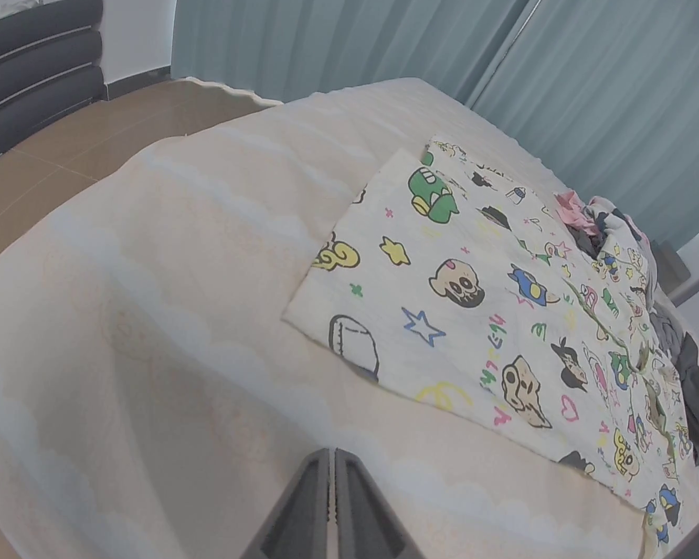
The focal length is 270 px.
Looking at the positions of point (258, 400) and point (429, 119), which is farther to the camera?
point (429, 119)

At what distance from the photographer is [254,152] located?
19.7cm

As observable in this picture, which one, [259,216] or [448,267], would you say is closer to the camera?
[259,216]

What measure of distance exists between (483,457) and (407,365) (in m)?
0.059

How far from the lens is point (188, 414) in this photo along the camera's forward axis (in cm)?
7.6

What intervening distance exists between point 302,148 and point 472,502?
0.886 ft

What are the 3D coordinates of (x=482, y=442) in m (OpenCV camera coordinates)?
(0.066, 0.076, 0.109)

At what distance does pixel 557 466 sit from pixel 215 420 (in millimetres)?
185

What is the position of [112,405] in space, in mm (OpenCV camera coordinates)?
(-82, 41, 67)

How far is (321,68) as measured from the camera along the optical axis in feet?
3.932

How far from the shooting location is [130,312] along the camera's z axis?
0.089 m

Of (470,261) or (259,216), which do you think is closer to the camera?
(259,216)

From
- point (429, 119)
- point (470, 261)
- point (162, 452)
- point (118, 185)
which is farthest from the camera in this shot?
point (429, 119)

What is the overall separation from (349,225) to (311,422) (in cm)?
11.9

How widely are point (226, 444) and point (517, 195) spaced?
1.591ft

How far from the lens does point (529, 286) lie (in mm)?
216

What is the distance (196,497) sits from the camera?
0.061 metres

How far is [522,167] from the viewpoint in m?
0.650

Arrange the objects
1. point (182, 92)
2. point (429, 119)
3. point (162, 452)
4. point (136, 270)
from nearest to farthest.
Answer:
point (162, 452) → point (136, 270) → point (429, 119) → point (182, 92)

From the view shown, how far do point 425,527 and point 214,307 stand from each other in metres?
0.123

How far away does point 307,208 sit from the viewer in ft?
0.563

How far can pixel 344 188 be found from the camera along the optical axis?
204 mm

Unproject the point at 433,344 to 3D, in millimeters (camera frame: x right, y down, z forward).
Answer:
(43, 33, 135)
